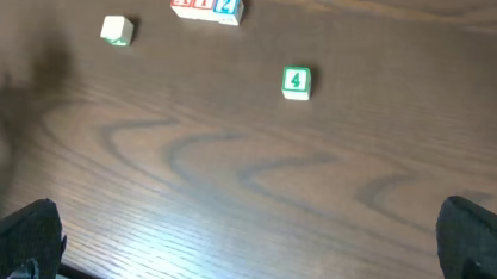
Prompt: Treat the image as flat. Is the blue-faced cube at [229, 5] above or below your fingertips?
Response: Above.

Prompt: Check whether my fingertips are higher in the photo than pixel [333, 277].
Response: Yes.

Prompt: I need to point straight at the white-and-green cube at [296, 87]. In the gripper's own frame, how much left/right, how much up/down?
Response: 6 centimeters right; 11 centimeters down.

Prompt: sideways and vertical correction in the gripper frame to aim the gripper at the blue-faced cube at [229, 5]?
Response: 2 centimeters left; 4 centimeters down.

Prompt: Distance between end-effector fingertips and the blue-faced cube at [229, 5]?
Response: 42 centimeters.

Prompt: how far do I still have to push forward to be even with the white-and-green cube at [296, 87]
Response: 33 centimeters.

